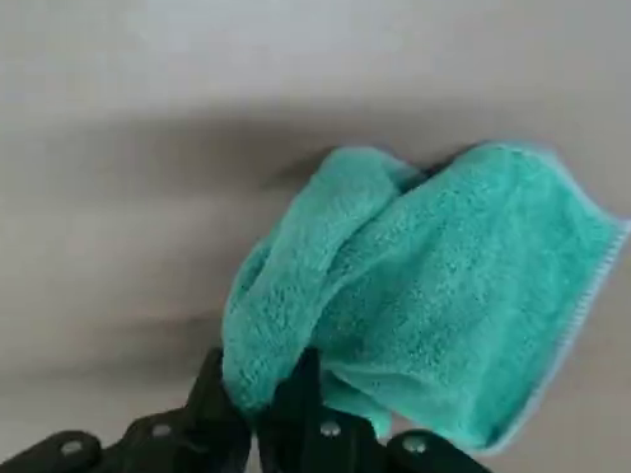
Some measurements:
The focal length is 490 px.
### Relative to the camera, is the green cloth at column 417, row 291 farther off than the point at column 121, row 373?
No.

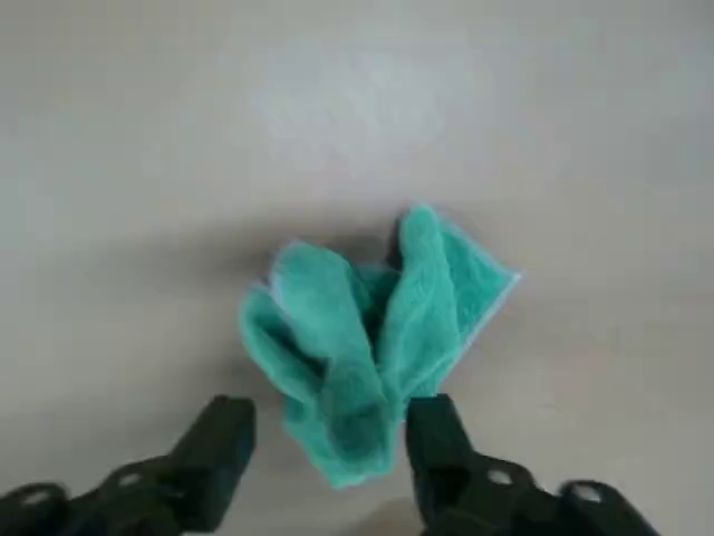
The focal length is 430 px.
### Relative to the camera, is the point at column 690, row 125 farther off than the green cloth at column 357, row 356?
Yes.

